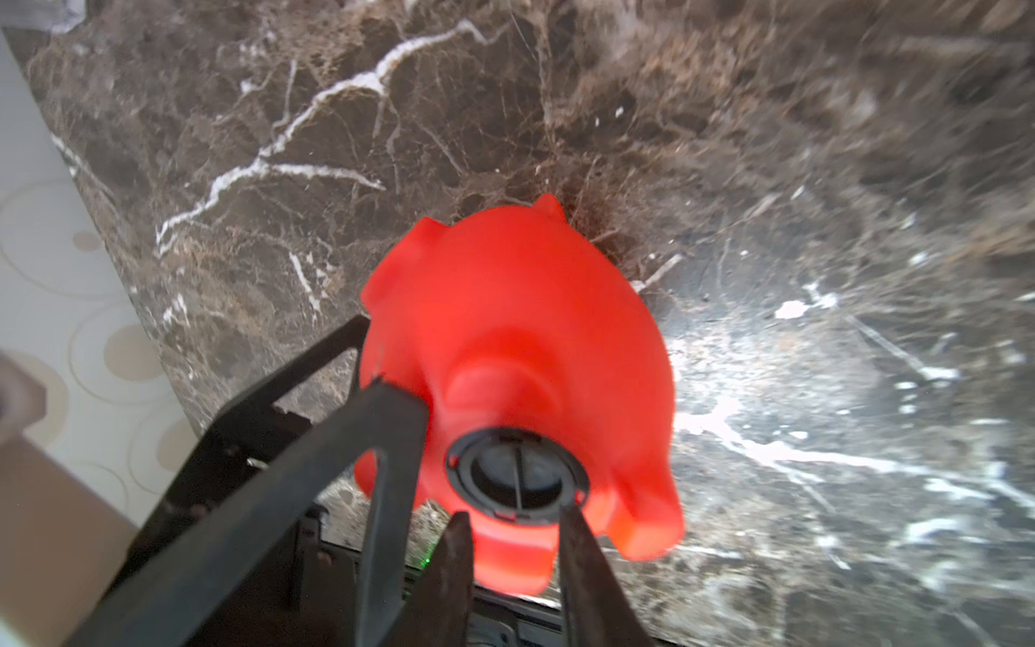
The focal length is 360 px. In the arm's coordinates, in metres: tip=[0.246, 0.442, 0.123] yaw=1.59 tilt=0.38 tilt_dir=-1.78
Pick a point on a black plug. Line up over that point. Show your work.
Black plug: at (518, 475)
Going straight down, the gripper lands at: (532, 496)
Error right in the picture ≈ -0.004 m
Error up in the picture ≈ 0.007 m
Picture right, in the arm's axes = (cos(yaw), sin(yaw)) = (cos(1.59), sin(1.59)) = (-0.019, 1.000)
Picture up, in the arm's axes = (-sin(yaw), cos(yaw)) = (-1.000, -0.019)
Move = error right · picture right + error up · picture up = -0.004 · (-0.019, 1.000) + 0.007 · (-1.000, -0.019) = (-0.007, -0.004) m
New position = tip + move = (0.246, 0.442) + (-0.007, -0.004) = (0.239, 0.438) m
Distance to move = √((-0.007)² + (-0.004)²) = 0.008 m
Lined up to begin with (within 0.02 m)? 0.008 < 0.02, so yes
